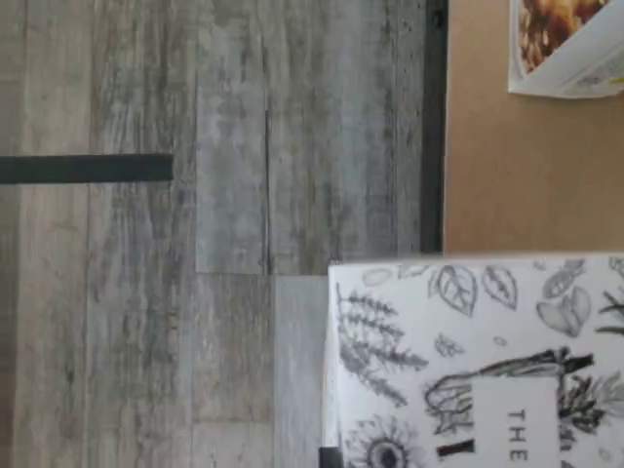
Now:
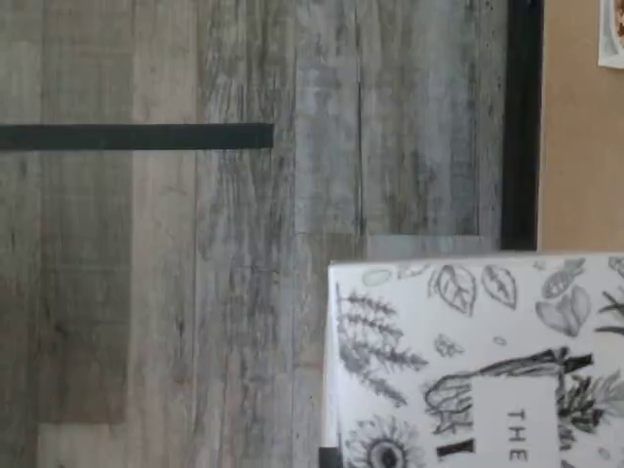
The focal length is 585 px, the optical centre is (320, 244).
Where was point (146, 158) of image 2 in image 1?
[35, 192]
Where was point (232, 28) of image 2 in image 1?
[129, 52]
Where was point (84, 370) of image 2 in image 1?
out of view
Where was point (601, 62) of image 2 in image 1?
[510, 89]
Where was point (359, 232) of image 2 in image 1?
[266, 272]
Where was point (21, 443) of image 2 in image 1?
out of view
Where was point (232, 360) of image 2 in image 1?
[125, 413]
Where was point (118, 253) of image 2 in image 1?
[4, 296]
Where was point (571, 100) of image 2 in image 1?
[477, 132]
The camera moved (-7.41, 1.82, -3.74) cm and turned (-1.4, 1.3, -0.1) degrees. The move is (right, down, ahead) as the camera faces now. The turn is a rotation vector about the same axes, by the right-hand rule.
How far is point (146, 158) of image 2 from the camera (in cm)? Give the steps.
In image 1: (35, 192)
Lens distortion: small
With the camera's turn undone = (35, 192) rotated by (1.4, -1.3, 0.1) degrees = (18, 176)
Disparity in x = 18 - 146 = -128 px
Pixels from centre = 18 - 320 = -302 px
Depth = (focal length · move right - pixels from centre · move ahead) / disparity = (585 · (-7.41) - (-302) · (-3.74)) / (-128) = (-4334.85 - 1129.48) / (-128) = -5464.33 / (-128) = 42.7 cm
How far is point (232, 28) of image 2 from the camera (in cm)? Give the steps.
In image 1: (129, 52)
Lens distortion: small
With the camera's turn undone = (129, 52) rotated by (1.4, -1.3, 0.1) degrees = (113, 34)
Disparity in x = 113 - 232 = -119 px
Pixels from centre = 113 - 320 = -207 px
Depth = (focal length · move right - pixels from centre · move ahead) / disparity = (585 · (-7.41) - (-207) · (-3.74)) / (-119) = (-4334.85 - 774.18) / (-119) = -5109.03 / (-119) = 42.9 cm
